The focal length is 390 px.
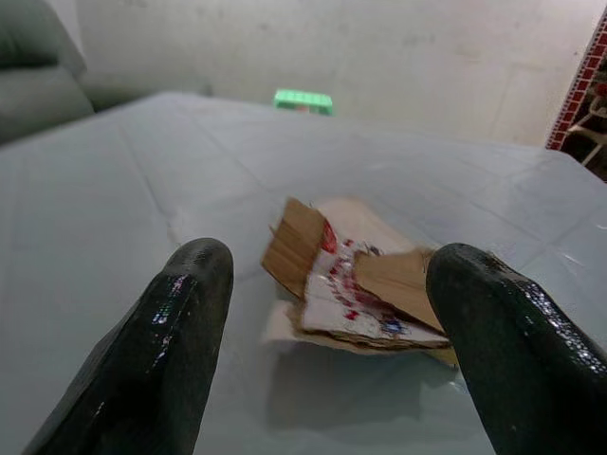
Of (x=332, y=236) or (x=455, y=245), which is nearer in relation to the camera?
(x=455, y=245)

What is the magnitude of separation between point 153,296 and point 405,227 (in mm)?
326

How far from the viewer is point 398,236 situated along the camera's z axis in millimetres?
351

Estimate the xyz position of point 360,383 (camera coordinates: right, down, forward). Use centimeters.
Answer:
(2.9, 8.2, 20.4)

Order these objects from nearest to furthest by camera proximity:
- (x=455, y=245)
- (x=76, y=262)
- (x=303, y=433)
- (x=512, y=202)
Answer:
(x=455, y=245)
(x=303, y=433)
(x=76, y=262)
(x=512, y=202)

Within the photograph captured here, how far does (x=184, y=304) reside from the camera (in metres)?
0.069

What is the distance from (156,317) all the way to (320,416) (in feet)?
0.476

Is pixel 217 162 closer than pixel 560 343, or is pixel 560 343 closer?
pixel 560 343

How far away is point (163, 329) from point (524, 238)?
1.282 feet

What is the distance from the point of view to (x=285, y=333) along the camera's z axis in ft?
0.689

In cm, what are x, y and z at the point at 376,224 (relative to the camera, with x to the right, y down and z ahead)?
(6.3, -0.4, 35.0)

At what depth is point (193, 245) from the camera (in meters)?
0.098

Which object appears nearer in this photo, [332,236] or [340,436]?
[340,436]

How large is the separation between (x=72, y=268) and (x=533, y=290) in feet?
0.934

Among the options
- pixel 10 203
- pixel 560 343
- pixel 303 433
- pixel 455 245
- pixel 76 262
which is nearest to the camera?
pixel 560 343

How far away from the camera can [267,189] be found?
0.425m

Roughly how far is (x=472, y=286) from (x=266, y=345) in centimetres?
16.1

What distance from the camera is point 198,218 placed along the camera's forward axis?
35.1 cm

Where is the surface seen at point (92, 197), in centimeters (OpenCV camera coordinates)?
(-20.6, -3.0, 36.8)

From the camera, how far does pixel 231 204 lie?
15.09 inches

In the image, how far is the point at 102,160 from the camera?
0.456m

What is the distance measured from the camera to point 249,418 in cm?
18.1

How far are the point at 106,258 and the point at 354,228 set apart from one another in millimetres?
194
